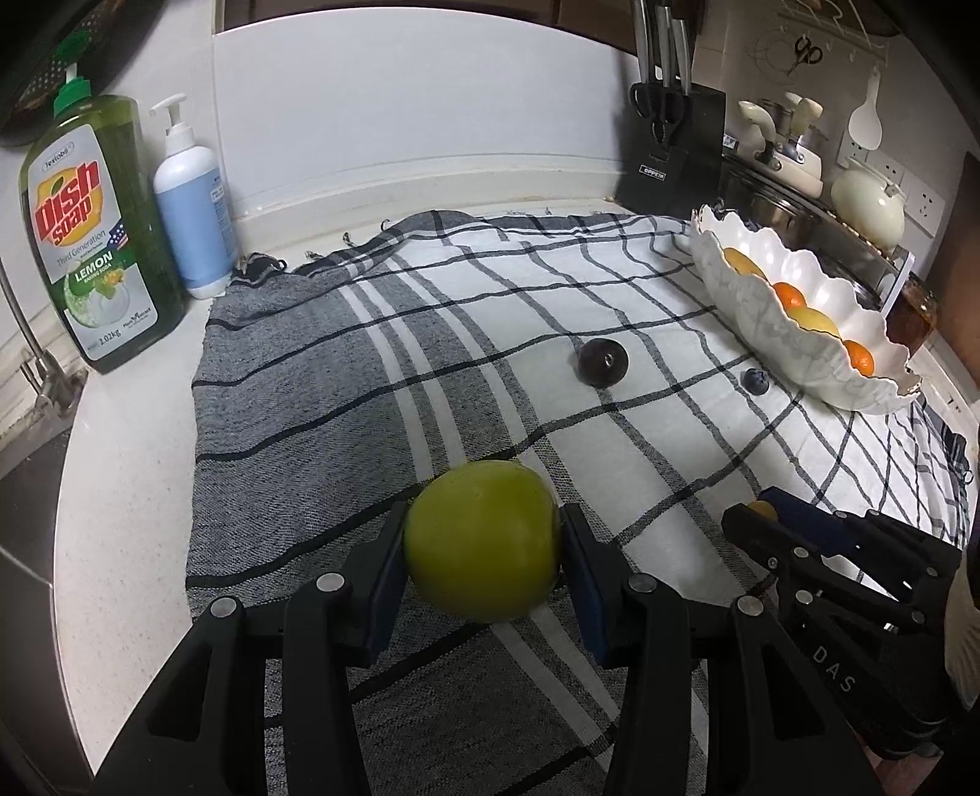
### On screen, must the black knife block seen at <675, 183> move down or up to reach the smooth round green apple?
down

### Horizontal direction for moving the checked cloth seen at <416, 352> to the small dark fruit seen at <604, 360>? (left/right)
right

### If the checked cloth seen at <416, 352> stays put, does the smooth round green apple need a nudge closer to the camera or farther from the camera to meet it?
farther

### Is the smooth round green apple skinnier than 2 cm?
No.

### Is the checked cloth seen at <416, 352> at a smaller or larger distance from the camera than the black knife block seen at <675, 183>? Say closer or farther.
closer

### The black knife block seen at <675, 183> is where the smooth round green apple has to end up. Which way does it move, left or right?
right

